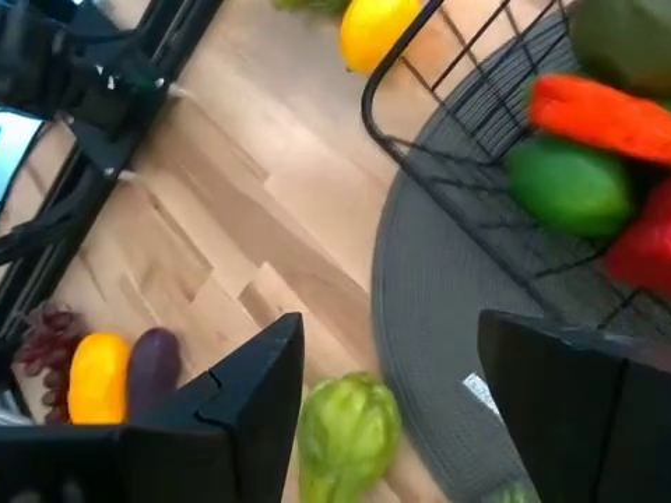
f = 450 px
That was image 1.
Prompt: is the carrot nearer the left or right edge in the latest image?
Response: right

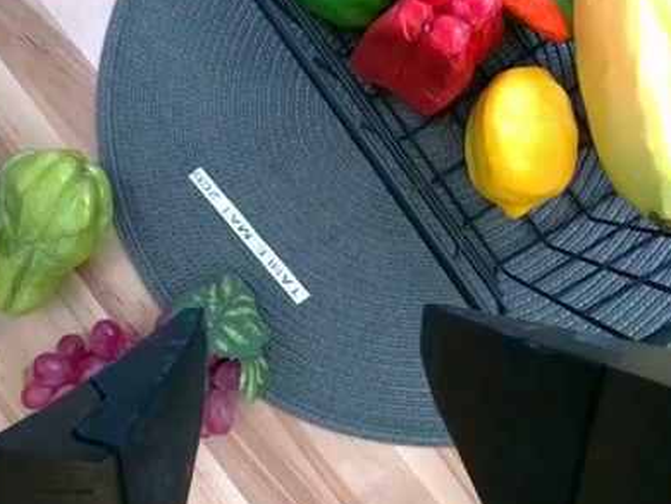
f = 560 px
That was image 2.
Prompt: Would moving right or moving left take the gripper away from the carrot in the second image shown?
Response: left

